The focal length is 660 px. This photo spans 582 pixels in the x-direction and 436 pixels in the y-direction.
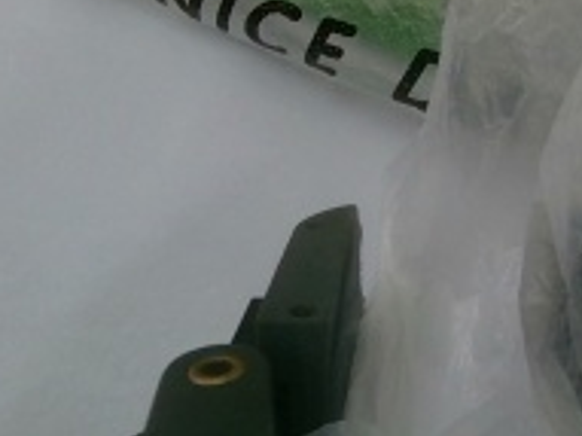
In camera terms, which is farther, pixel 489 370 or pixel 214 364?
pixel 489 370

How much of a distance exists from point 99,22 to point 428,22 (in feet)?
0.263

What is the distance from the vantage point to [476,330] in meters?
0.131

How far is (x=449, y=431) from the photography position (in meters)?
0.124

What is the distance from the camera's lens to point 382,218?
0.476ft

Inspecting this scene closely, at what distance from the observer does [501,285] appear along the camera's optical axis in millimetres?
132

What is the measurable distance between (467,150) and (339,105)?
3.5 centimetres

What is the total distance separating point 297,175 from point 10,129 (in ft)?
0.209

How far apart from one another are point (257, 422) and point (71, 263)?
93mm

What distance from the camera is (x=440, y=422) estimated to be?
0.125 metres

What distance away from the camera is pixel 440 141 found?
146mm

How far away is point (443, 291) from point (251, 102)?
0.217ft

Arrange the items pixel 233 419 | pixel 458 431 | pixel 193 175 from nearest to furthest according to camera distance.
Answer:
pixel 233 419 → pixel 458 431 → pixel 193 175

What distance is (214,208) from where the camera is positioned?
0.152m

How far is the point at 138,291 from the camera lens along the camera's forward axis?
14.4 cm

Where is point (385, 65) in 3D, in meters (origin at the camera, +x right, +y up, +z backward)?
(0.023, 0.036, -0.156)

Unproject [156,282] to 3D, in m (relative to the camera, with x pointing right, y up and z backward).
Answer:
(-0.027, -0.013, -0.145)

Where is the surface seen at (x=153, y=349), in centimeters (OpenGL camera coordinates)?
(-2.7, -2.7, -14.0)

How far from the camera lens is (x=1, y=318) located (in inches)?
5.54

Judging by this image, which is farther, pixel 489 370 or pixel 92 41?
pixel 92 41

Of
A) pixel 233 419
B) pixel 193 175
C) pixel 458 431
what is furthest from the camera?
pixel 193 175

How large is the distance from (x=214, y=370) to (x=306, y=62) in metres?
0.104

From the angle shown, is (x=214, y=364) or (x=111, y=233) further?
(x=111, y=233)
